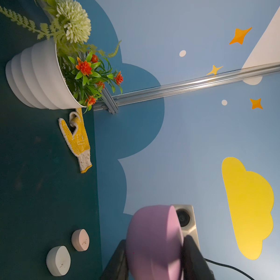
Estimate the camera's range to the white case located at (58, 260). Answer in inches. Close to 12.6in.
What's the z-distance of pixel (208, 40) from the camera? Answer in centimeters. Pixel (208, 40) sits about 55.1cm away.
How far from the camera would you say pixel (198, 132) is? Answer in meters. The camera is 0.658m from pixel (198, 132).
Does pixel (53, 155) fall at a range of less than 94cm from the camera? Yes
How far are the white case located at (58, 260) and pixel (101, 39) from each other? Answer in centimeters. Close to 55.2cm.
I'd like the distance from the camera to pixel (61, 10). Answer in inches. Somewhere near 11.8in.
